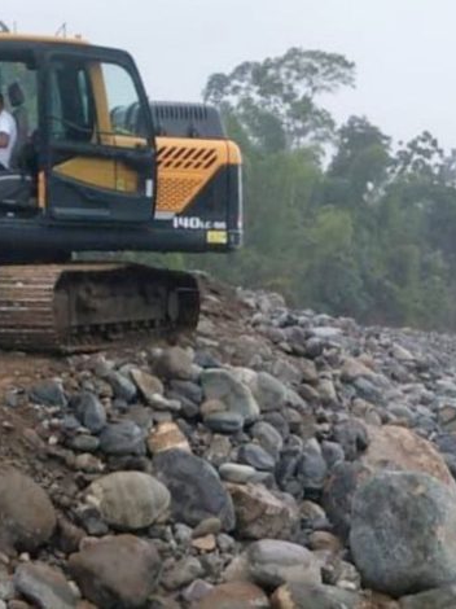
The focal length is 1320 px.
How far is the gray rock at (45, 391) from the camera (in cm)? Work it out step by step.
Opposite edges: (28, 393), (65, 393)
True span: about 22.7 cm
Apparent span = 65 - 28 = 37 px
Depth = focal length * true span / apparent span = 1320 * 22.7 / 37 = 809.8 cm
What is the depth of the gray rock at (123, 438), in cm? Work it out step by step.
Opposite edges: (99, 438), (146, 438)
True span: about 28.8 cm
Apparent span = 146 - 99 = 47 px
Depth = focal length * true span / apparent span = 1320 * 28.8 / 47 = 808.9 cm
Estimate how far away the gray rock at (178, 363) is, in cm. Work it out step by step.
Opposite edges: (150, 364), (198, 365)
True span: about 32.9 cm
Apparent span = sqrt((198 - 150)^2 + (365 - 364)^2) = 48 px
Depth = focal length * true span / apparent span = 1320 * 32.9 / 48 = 904.8 cm
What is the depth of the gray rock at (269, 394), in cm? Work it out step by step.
Opposite edges: (264, 371), (264, 411)
True span: about 29.6 cm
Apparent span = 411 - 371 = 40 px
Depth = focal length * true span / apparent span = 1320 * 29.6 / 40 = 976.8 cm
